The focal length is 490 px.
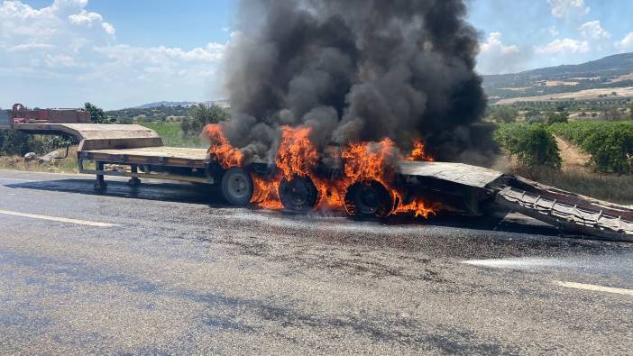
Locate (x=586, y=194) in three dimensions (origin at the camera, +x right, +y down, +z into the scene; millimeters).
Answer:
(7315, 440, 13172)

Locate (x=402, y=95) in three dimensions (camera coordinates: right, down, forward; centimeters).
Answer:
(227, -217, 1284)

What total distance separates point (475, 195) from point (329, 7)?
7.93 meters

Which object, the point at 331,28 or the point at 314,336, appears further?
the point at 331,28

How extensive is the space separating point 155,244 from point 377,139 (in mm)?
5888

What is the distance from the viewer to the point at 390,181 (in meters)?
10.3

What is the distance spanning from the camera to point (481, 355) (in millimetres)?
4301

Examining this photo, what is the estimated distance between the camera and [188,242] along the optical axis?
8.38m

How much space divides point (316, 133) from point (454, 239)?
433 centimetres

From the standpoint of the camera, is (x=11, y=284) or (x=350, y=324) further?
(x=11, y=284)

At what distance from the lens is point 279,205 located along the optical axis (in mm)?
11852

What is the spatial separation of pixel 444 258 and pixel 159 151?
1017 cm

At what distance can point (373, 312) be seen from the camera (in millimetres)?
5273

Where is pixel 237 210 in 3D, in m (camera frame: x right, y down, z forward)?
(-1.88, 0.77, 11.57)

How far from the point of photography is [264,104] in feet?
45.8

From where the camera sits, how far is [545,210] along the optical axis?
28.9 feet

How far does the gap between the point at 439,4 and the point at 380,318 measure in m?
12.1

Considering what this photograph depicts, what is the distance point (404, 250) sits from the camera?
7.80m

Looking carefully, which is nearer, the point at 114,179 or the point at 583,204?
the point at 583,204

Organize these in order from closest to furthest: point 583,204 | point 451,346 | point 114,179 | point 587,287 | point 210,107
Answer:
point 451,346
point 587,287
point 583,204
point 114,179
point 210,107

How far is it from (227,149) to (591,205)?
8.17 m

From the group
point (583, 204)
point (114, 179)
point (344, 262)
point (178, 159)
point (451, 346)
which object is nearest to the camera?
point (451, 346)

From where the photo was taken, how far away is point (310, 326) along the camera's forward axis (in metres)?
4.90
